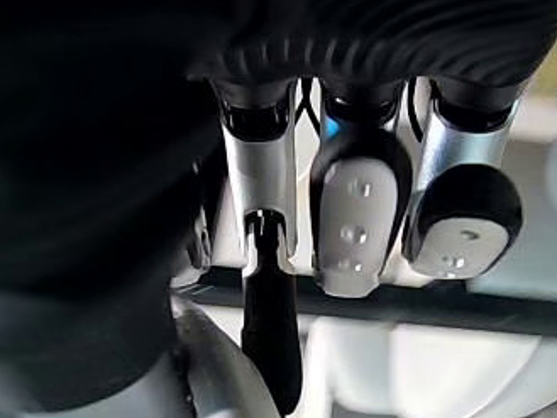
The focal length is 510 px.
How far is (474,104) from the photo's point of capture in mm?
101

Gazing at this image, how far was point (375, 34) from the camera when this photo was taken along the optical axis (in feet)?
0.221

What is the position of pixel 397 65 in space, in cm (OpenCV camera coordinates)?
(1.7, -2.0, 7.5)

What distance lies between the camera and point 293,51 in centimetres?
6.7

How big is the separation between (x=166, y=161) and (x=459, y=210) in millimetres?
70

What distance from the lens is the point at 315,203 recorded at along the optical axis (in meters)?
0.116

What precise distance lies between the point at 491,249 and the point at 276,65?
0.240 feet

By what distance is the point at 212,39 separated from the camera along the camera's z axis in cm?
5.5

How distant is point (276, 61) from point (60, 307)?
41mm

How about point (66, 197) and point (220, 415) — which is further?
point (220, 415)

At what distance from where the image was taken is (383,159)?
0.104m

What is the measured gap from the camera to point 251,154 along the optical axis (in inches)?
4.67

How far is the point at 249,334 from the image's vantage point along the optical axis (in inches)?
4.84

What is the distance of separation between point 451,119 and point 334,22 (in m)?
0.051

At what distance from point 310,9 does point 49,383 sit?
0.062 meters

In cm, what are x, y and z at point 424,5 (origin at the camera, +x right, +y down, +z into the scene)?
(1.8, -2.4, 6.3)

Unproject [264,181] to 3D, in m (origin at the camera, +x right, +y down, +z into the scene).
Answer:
(-0.003, -0.007, 0.126)

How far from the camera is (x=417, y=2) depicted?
0.062m

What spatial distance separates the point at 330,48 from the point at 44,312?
0.161 ft

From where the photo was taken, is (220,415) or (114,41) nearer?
(114,41)
